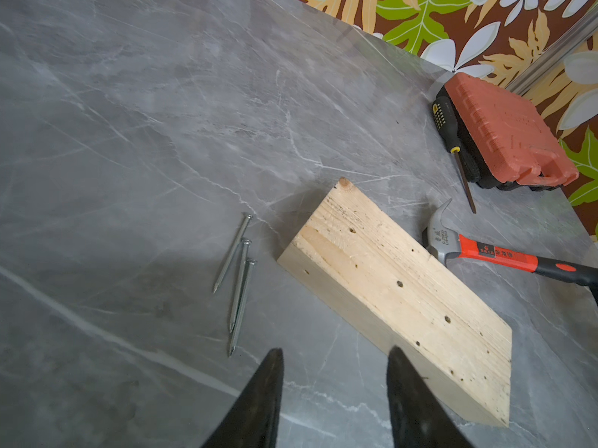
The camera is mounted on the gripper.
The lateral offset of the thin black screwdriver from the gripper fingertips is 18.7 cm to the right.
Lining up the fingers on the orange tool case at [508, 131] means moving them 27.6 cm to the right and 2.6 cm up.
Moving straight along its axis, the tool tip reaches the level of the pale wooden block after 8.1 cm.
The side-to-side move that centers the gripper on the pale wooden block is 4.9 cm to the right.
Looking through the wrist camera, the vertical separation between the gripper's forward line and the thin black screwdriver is 0.6 cm up.
